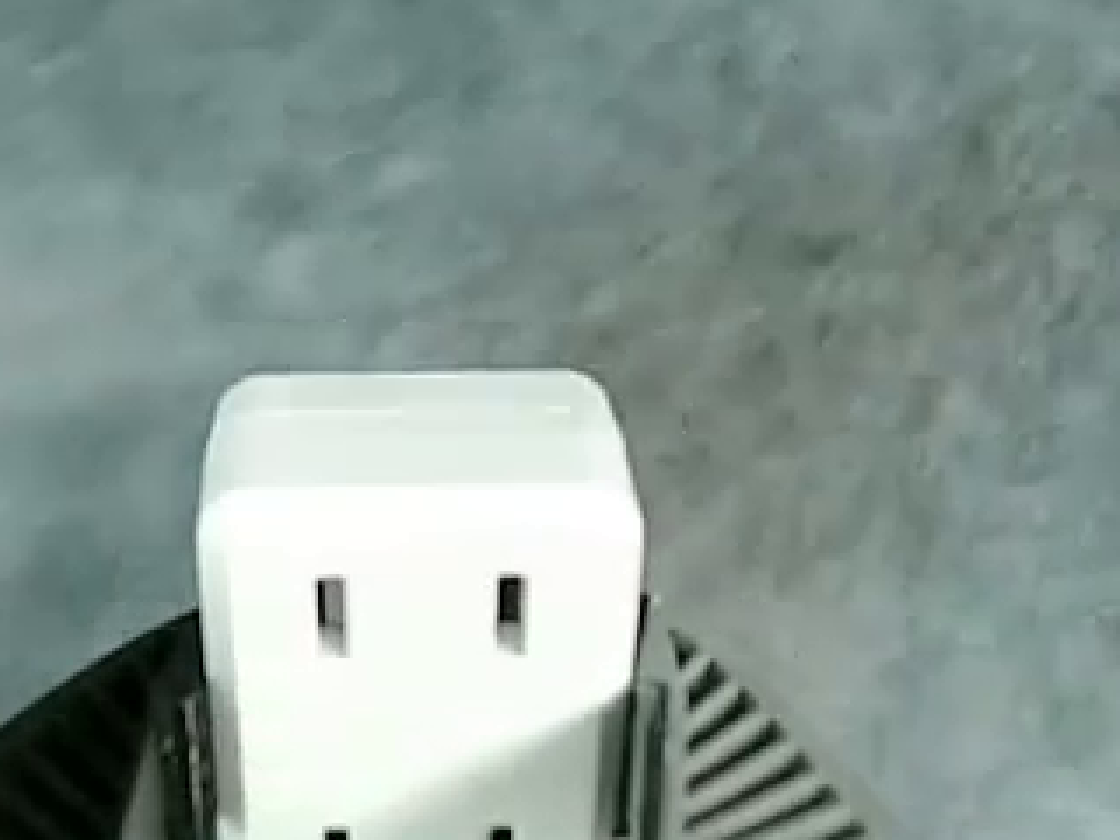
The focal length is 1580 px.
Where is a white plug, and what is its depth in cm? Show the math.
Position in the image: (421, 540)
Endpoints: (211, 698), (624, 698)
Span in pixels = 624 - 211 = 413 px
True span ≈ 3.0 cm
Depth = focal length · true span / span in pixels = 1580 · 3.0 / 413 = 11.5 cm
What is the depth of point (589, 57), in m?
0.133
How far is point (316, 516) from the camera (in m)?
0.107
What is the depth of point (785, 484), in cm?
15.8
